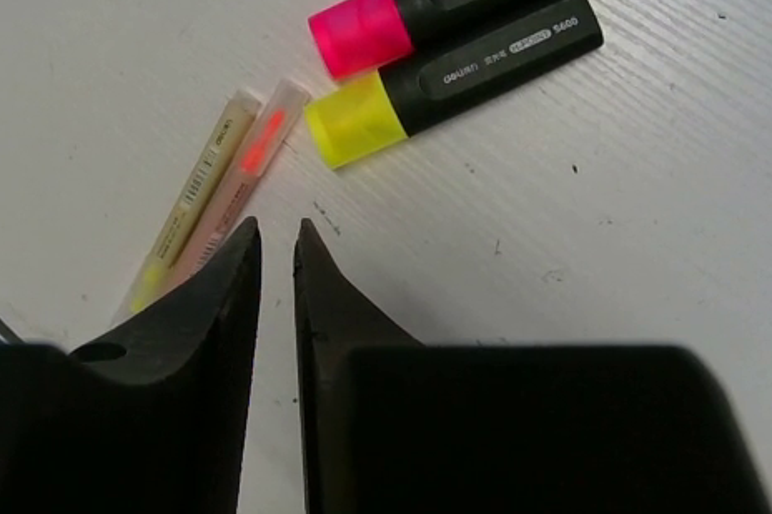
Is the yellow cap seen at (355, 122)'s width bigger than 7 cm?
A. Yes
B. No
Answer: B.
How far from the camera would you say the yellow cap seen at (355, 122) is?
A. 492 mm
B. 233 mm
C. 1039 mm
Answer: B.
